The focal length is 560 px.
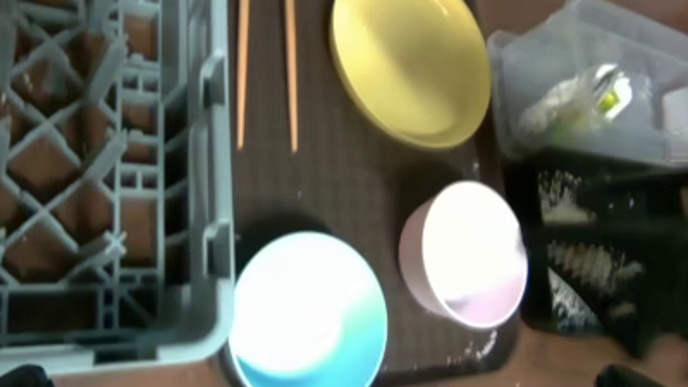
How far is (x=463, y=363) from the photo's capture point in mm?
493

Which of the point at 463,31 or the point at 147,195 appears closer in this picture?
the point at 147,195

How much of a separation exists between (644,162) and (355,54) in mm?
400

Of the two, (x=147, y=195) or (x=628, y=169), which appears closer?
(x=147, y=195)

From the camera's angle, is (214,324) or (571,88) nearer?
(214,324)

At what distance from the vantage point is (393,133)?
49.0 cm

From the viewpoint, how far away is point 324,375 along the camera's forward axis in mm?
397

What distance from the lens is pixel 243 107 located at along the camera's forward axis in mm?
418

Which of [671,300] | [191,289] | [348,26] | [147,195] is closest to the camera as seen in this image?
[671,300]

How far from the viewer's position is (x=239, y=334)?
381 mm

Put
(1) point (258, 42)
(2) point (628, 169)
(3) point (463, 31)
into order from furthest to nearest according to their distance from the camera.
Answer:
(2) point (628, 169) > (3) point (463, 31) > (1) point (258, 42)

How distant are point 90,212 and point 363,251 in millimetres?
212

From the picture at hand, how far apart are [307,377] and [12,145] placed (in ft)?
0.808

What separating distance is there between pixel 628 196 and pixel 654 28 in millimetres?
384

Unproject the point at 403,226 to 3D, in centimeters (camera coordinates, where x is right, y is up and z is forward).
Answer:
(5.0, -2.8, 48.5)

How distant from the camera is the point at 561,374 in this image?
0.565 metres

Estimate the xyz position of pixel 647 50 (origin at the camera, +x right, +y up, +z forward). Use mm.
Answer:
(352, 166, 665)

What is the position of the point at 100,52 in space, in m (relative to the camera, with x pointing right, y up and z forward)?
(-0.160, 0.092, 0.358)

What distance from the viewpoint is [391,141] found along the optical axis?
1.630ft

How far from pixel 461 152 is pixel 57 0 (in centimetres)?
36.6

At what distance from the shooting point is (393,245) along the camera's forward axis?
47.5 centimetres

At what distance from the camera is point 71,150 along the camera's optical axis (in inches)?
13.33

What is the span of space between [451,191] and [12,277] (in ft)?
1.081
